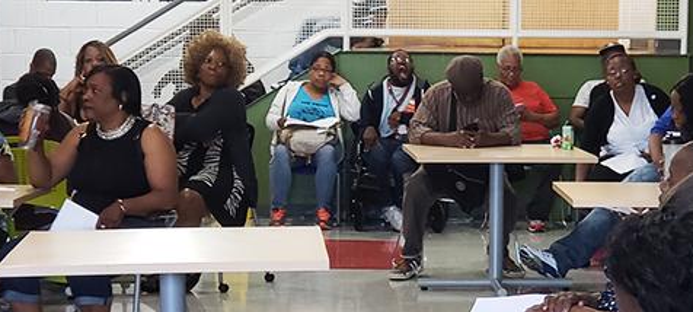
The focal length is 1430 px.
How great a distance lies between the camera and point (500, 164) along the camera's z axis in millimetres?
7277

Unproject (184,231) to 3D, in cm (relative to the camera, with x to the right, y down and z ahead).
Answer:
(-52, 24, 461)

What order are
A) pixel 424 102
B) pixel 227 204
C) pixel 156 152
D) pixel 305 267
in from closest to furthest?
pixel 305 267 → pixel 156 152 → pixel 227 204 → pixel 424 102

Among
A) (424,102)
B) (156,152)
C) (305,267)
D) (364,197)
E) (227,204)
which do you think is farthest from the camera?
(364,197)

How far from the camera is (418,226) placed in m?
7.72

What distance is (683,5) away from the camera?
33.3ft

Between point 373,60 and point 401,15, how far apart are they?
390 mm

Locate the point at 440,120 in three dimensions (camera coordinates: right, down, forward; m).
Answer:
(0.53, -0.20, 8.02)

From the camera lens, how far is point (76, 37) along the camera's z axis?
12626 millimetres

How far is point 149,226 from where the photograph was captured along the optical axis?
5.66 m

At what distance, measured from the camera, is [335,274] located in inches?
310

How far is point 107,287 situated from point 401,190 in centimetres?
435

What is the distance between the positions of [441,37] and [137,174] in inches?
199

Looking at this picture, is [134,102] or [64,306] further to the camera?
[64,306]

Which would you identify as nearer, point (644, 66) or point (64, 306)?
point (64, 306)

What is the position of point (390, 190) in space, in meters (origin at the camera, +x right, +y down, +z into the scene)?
(0.30, 0.23, 9.60)

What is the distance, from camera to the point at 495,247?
7412 millimetres

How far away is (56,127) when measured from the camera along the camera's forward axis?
716 cm

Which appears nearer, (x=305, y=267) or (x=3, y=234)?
(x=305, y=267)

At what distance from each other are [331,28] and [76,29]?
318cm

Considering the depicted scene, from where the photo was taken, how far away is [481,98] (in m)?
7.99

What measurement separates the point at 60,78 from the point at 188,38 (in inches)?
94.3

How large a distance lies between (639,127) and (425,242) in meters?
1.53
